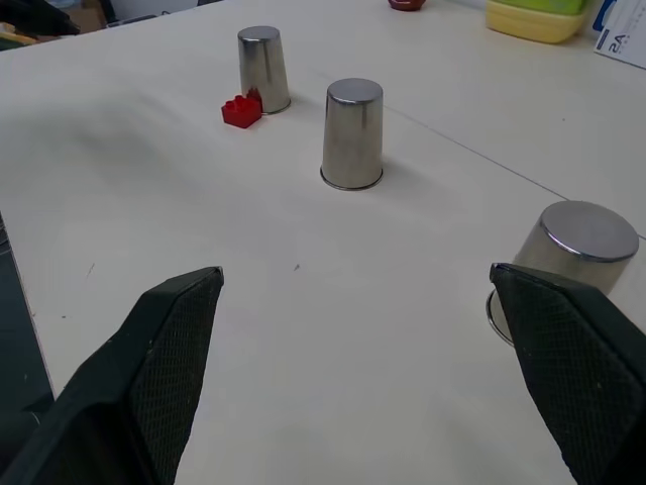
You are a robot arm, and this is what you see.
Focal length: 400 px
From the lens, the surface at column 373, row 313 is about 238 mm away.
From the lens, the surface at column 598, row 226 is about 197 mm away.
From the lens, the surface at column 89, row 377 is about 59 mm away.
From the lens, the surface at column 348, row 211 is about 313 mm away.
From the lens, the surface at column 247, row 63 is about 397 mm away.
